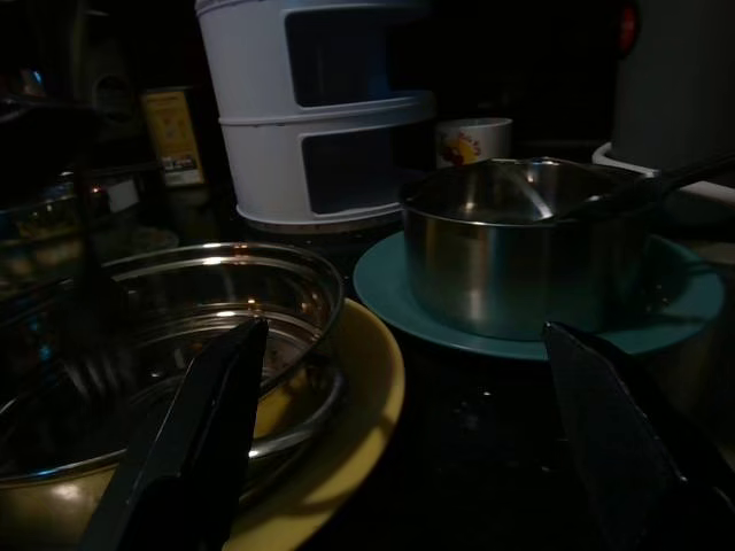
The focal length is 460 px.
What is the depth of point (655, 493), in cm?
6.6
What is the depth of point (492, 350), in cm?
23.0
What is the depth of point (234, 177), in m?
0.50
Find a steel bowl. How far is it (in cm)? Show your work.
Location: (496, 270)
Opposite edges: (408, 260), (647, 236)
Apparent span = √((647 - 408)² + (260 - 236)²) = 240 px
Physical span ≈ 12.7 cm
Distance from the camera = focal length · physical span / apparent span = 460 · 12.7 / 240 = 24.3 cm
